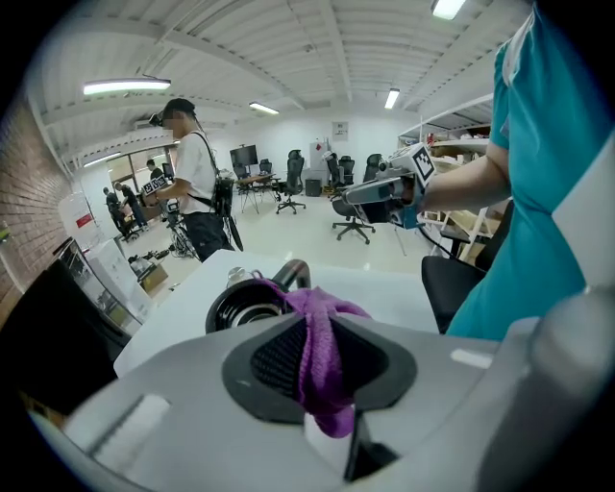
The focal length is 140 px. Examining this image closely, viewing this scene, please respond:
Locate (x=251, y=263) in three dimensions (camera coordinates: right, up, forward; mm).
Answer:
(-220, -75, 510)

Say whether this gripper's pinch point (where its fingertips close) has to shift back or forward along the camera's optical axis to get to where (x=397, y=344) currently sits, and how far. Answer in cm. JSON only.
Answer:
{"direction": "back", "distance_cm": 4.8}

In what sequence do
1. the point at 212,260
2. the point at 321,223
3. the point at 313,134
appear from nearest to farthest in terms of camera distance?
the point at 212,260
the point at 321,223
the point at 313,134

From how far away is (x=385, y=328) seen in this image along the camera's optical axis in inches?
3.13

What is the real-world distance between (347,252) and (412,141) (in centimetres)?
397.9

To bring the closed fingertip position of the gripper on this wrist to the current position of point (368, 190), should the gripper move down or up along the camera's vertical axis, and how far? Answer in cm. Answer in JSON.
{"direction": "up", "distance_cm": 14.6}

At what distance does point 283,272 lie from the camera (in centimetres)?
19.6

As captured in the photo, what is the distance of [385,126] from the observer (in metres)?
3.368

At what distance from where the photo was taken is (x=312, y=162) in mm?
4180

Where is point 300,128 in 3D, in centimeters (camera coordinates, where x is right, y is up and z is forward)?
(-34.4, 370.2, 393.5)

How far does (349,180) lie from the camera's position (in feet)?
11.881

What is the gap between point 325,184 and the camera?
4336 millimetres

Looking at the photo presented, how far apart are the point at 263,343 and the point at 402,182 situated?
0.298m

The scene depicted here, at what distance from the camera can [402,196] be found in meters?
0.241

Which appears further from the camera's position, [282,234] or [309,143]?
[309,143]

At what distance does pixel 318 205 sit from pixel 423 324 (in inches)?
132.27

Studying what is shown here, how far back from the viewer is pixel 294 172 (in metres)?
2.656

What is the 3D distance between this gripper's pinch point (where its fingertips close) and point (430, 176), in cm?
30.6

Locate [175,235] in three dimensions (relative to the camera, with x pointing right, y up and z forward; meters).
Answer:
(-2.036, 0.116, 1.715)

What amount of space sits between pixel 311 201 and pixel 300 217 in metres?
1.120

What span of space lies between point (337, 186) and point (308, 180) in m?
1.020

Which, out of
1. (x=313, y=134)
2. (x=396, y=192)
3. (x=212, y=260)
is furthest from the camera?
(x=313, y=134)

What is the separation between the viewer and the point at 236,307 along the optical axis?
155 millimetres

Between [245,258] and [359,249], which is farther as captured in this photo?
[359,249]

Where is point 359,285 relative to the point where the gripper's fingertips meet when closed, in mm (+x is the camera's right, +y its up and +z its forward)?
(134, -70, 292)

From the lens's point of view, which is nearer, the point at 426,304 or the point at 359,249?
the point at 426,304

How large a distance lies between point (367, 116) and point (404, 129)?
117.5 centimetres
